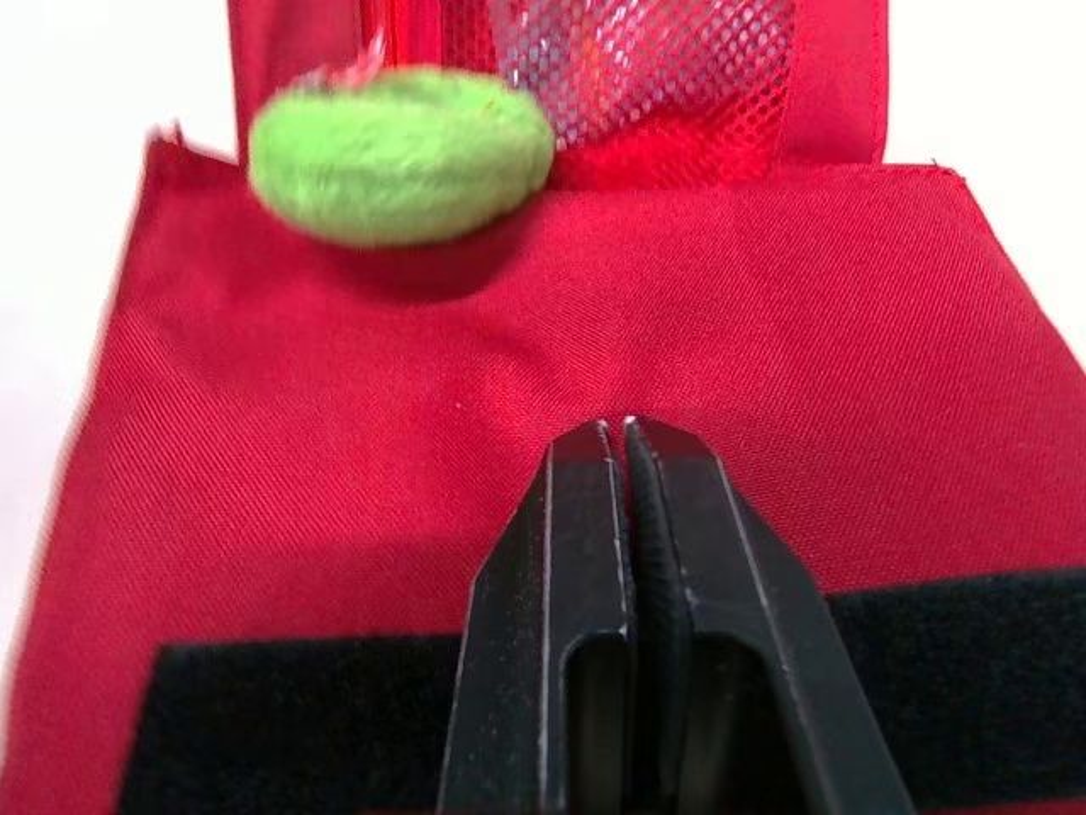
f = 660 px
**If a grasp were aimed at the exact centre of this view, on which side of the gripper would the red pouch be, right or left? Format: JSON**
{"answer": "left"}

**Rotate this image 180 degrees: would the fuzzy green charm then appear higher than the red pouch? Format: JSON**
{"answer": "no"}

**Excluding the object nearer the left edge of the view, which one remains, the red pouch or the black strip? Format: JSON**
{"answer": "the black strip"}

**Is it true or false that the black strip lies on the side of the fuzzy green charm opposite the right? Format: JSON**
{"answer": "false"}

